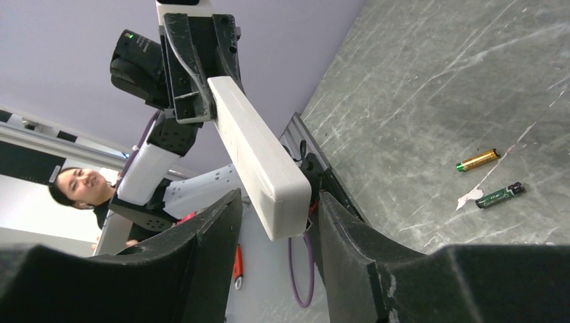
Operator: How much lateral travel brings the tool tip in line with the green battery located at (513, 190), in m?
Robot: 0.216m right.
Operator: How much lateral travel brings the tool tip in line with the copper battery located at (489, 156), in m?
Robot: 0.214m right.
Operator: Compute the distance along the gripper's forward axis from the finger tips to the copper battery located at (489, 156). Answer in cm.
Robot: 11.7cm.
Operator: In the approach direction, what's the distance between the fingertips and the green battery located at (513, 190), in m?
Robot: 0.073m.
